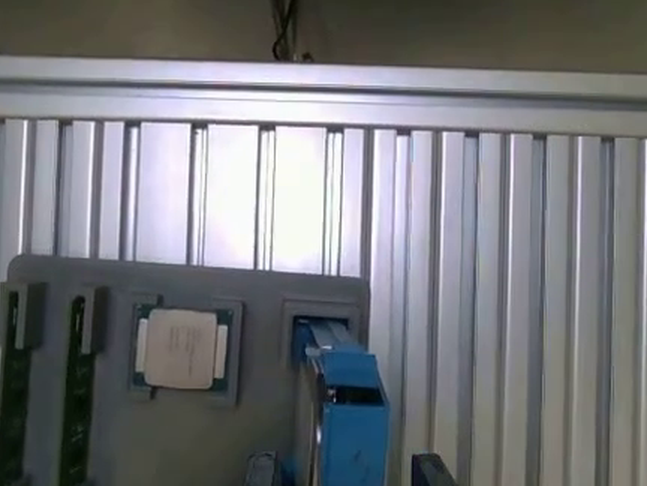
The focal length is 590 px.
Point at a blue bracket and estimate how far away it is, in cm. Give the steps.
Location: (354, 443)
Endpoints: (322, 408), (385, 395)
Size in pixels = √((385 − 322)² + (408 − 395)²) = 64 px
Actual size ≈ 2.1 cm
Depth = focal length × actual size ÷ size in pixels = 590 × 2.1 ÷ 64 = 19.4 cm
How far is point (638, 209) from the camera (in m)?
0.341
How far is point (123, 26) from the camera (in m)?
1.187
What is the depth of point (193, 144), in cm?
34.4
